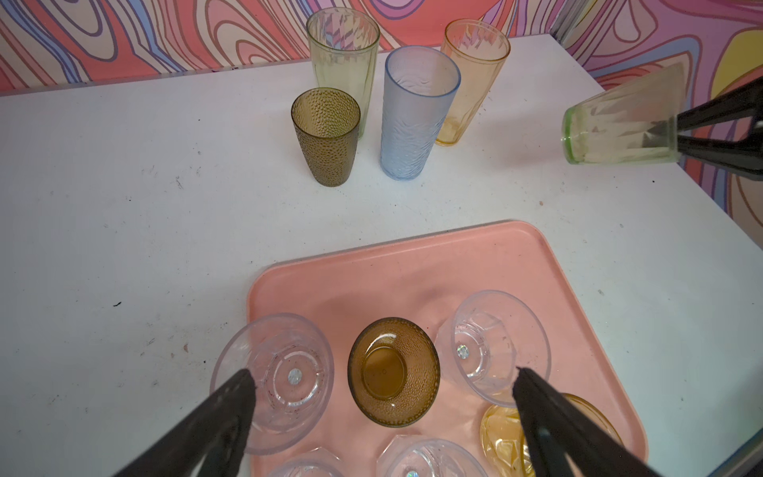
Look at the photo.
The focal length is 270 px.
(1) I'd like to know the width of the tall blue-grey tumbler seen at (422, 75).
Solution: 7.1 cm
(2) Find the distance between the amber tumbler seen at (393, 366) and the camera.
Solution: 28.0 cm
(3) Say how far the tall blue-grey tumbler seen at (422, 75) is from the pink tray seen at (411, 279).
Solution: 23.3 cm
